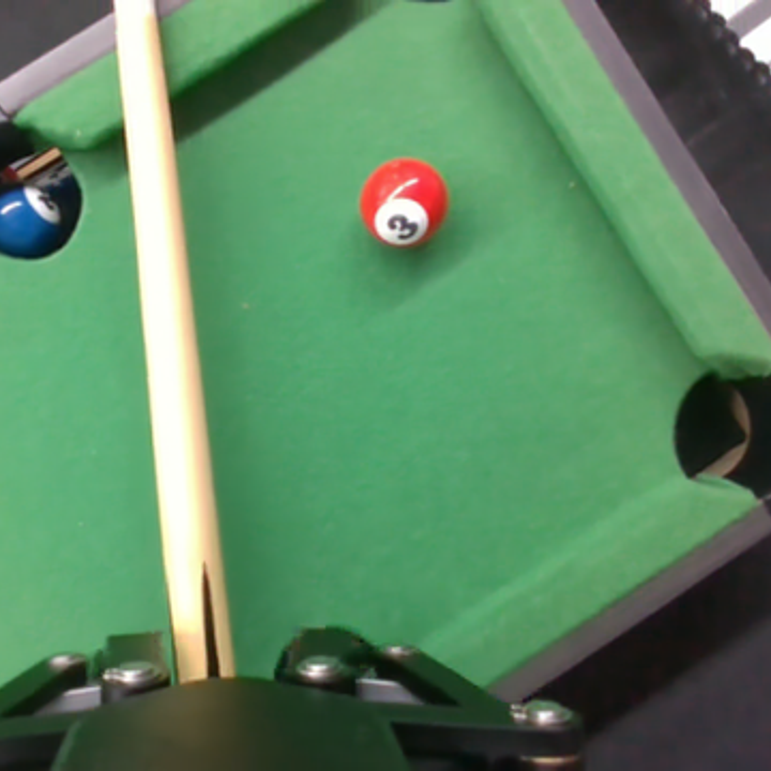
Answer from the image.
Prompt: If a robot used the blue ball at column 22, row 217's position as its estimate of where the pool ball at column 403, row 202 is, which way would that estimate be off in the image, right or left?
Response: Left.

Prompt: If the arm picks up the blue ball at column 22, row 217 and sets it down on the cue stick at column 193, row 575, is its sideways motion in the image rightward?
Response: Yes.

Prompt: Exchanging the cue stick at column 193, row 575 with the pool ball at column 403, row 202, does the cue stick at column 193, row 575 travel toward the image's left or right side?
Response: Right.

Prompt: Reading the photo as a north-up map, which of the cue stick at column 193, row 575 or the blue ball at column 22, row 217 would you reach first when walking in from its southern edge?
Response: The cue stick.

